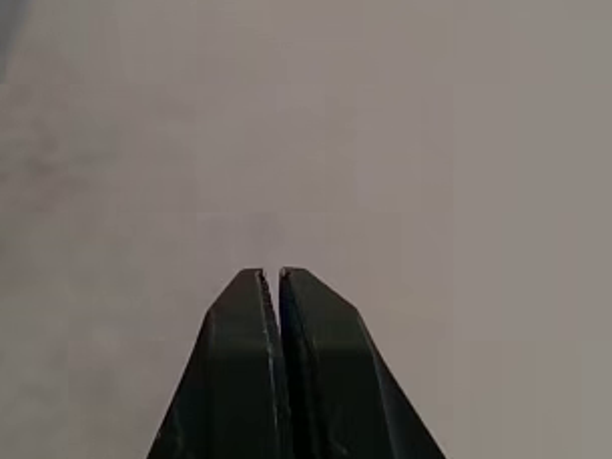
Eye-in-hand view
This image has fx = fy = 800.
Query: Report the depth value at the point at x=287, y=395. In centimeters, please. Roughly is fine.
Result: 8 cm from the camera.
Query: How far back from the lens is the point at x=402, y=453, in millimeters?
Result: 72 mm from the camera.
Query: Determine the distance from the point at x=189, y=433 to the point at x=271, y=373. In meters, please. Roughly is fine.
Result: Around 0.01 m, point to point.
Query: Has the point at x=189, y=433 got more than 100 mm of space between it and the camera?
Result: no
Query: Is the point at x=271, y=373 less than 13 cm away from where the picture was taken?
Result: yes
